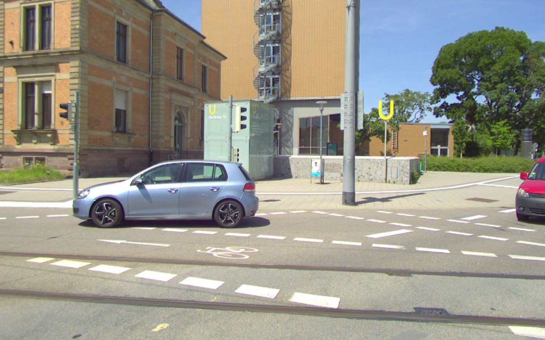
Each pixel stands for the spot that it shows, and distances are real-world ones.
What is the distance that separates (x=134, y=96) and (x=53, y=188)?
1055 centimetres

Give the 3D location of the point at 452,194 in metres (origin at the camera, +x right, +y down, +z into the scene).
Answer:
(7.70, 0.97, 17.50)

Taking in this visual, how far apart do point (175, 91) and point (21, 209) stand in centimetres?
1890

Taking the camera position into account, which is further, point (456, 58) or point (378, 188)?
point (456, 58)

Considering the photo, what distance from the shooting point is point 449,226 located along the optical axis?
30.7 feet

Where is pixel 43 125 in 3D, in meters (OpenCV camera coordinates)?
(-12.95, -2.39, 21.26)

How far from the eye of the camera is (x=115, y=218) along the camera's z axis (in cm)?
808

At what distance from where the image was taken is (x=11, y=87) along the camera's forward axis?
21.1m

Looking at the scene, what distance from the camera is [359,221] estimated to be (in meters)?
9.89

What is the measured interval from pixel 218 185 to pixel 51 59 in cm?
1718

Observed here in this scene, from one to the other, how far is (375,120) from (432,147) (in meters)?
8.62

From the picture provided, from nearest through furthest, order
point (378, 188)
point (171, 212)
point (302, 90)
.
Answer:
point (171, 212) < point (378, 188) < point (302, 90)

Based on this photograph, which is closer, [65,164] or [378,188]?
[378,188]

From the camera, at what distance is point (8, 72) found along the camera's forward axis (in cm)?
2118

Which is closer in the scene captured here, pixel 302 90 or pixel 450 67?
pixel 302 90

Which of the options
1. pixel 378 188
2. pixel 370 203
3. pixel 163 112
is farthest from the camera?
pixel 163 112

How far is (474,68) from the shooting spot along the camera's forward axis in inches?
2348

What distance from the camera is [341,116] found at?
1408 cm

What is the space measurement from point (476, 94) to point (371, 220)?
61.4 meters

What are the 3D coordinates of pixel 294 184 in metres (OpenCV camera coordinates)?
(1.05, 0.68, 19.46)

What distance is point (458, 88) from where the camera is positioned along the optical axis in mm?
66570

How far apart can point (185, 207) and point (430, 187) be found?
600 inches

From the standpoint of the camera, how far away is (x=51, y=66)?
20.3 m
